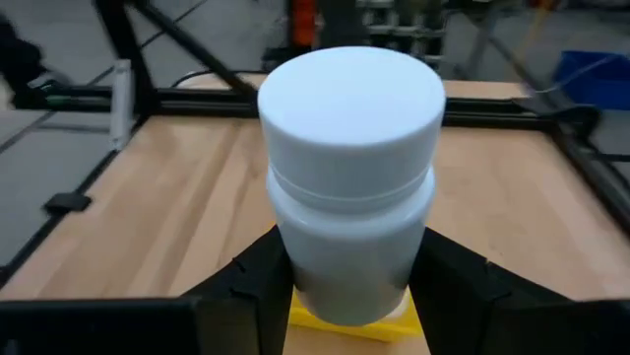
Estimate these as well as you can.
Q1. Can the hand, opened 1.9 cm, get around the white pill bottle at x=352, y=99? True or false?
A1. false

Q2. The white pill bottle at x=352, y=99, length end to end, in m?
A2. roughly 0.075 m

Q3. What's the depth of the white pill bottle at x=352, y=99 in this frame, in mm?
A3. roughly 60 mm

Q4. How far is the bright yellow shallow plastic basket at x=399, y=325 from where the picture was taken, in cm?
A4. roughly 26.5 cm

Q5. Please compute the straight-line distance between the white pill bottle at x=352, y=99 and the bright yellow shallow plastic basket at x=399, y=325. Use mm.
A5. roughly 254 mm

